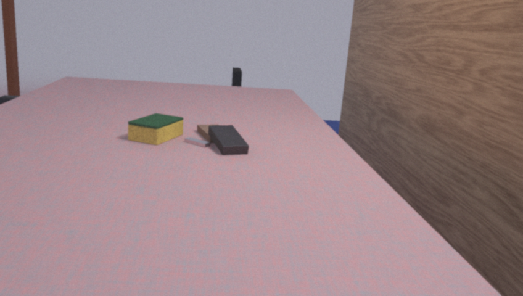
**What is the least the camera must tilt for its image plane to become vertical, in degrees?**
~15°.

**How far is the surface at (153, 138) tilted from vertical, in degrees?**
~0°.

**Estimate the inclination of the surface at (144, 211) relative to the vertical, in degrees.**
~90°.

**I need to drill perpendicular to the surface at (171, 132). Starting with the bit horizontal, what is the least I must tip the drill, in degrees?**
~0°.

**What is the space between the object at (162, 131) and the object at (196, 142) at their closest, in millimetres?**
~31 millimetres.

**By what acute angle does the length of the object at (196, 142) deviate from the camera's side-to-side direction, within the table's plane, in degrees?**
~35°.

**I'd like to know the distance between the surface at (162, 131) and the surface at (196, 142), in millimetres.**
~74 millimetres.

